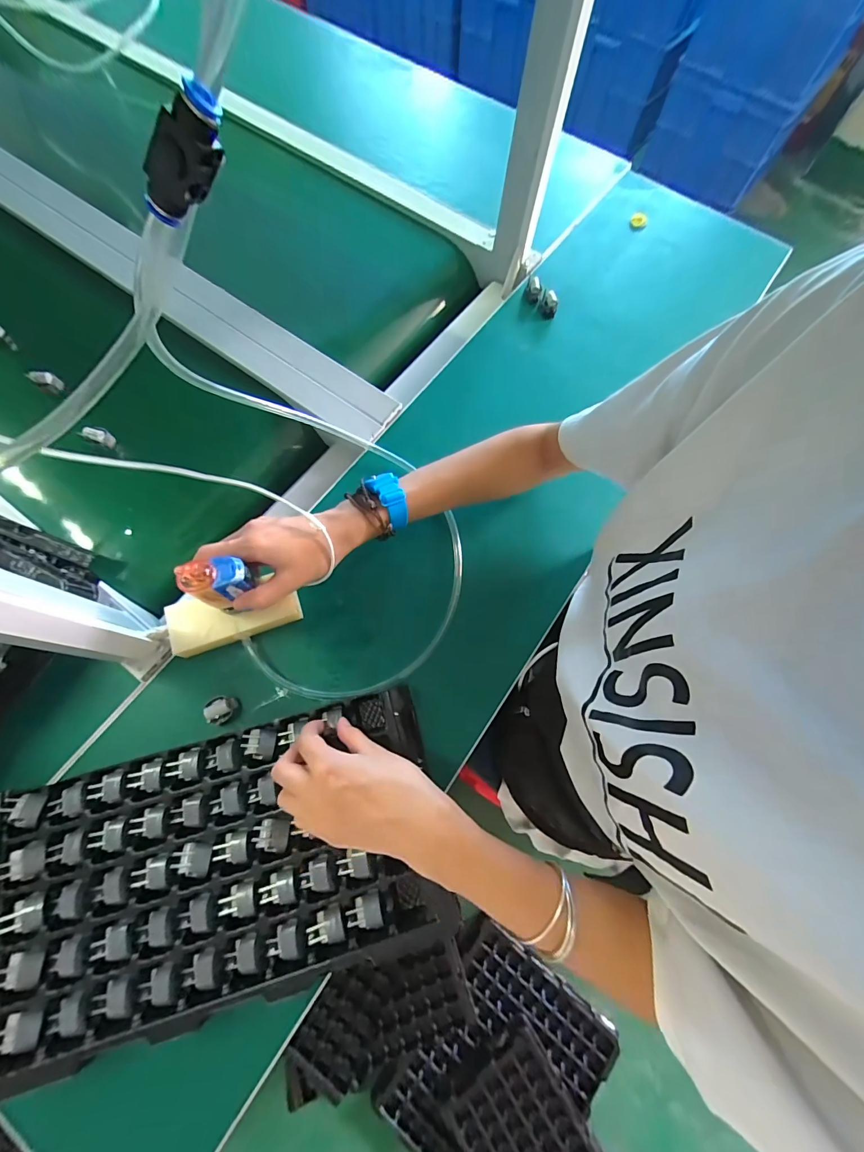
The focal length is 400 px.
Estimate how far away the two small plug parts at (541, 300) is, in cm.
55.4
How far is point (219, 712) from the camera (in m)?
0.368
